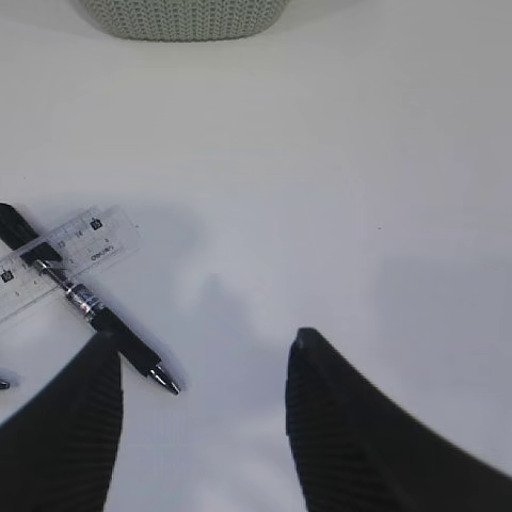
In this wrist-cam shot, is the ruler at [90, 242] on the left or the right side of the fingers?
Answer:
left
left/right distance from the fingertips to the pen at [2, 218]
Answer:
left: 10.0 cm
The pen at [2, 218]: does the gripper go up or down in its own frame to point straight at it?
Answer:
down
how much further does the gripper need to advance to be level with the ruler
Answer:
approx. 14.3 cm
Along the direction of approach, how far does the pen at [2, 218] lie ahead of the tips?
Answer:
approx. 15.3 cm
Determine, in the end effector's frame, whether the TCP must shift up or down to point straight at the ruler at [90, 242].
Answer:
down
